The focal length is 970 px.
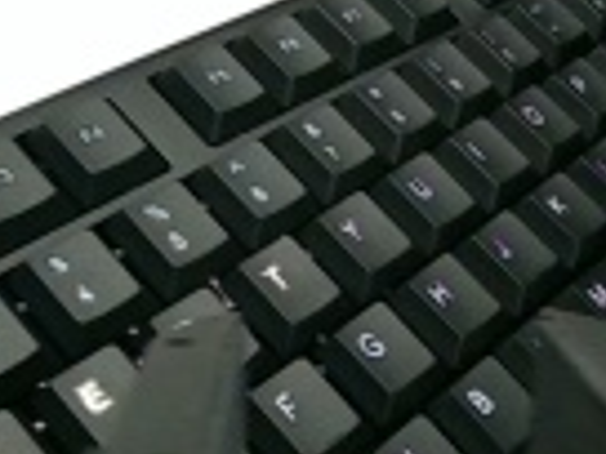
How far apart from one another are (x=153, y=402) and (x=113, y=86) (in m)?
0.105

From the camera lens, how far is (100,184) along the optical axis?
163 mm

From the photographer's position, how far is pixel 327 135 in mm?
183

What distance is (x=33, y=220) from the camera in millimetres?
155

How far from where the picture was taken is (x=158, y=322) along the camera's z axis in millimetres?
149

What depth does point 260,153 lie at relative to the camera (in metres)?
0.176

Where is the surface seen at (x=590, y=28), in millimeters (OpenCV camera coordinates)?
(68, -46, 232)

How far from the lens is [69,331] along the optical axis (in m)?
0.145

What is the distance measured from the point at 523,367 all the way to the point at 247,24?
8.9 cm

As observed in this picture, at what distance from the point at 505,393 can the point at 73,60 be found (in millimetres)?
115

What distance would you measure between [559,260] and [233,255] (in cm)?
6.3

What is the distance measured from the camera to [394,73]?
20.0 centimetres

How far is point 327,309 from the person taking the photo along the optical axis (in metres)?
0.160

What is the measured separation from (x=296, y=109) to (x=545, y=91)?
5.8cm

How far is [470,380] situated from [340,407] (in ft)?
0.081

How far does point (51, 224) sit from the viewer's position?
0.517 ft

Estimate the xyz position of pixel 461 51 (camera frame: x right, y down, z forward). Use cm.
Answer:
(3.4, -3.7, 21.2)

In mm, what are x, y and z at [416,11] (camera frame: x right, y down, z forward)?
(25, -46, 213)
